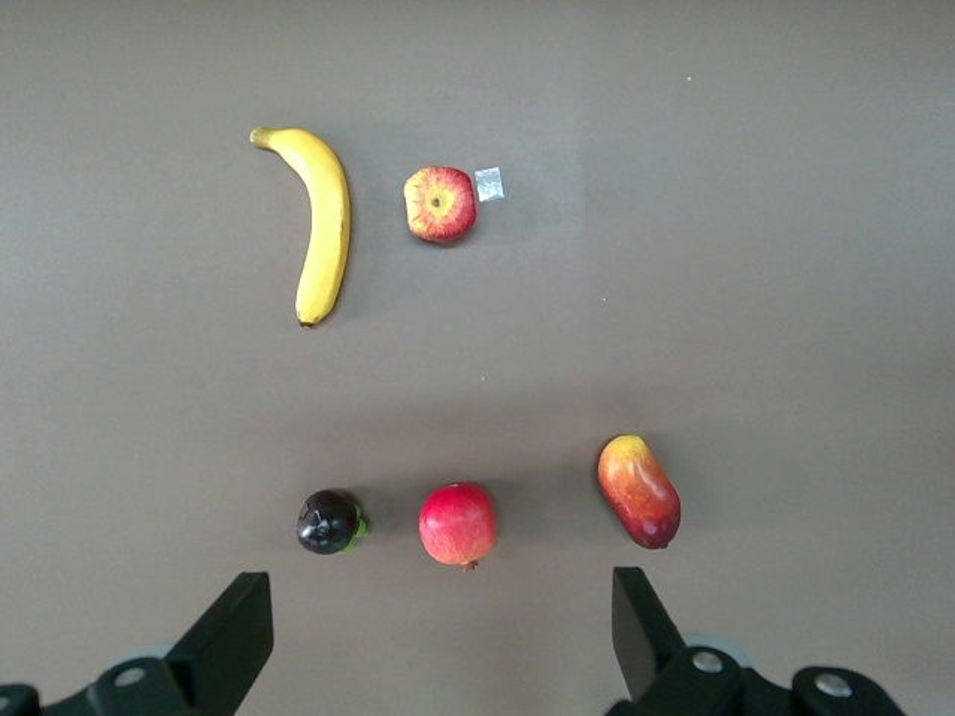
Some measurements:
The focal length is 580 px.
The camera is separated from the apple seen at (439,193) by 51.0 cm.
The 3D distance between the banana seen at (296,145) and the apple seen at (439,193) comes to 14.4 cm.
Along the camera's viewing axis, the banana is 53.0 cm out.
The real-world width of the apple seen at (439,193) is close to 6.1 cm.
